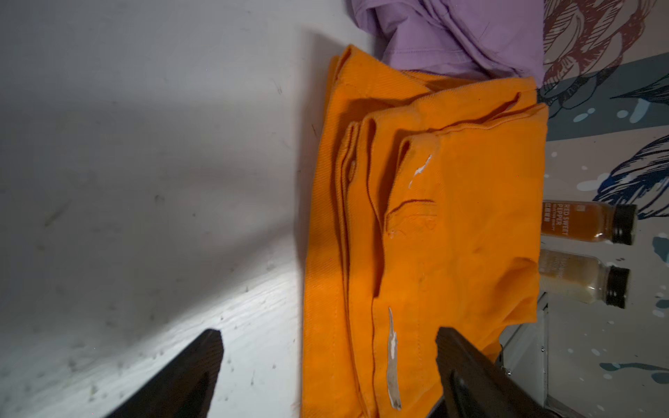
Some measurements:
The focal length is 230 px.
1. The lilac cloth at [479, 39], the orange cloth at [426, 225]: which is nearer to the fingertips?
orange cloth
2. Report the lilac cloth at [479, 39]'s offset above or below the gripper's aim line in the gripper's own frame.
up 11.6 cm
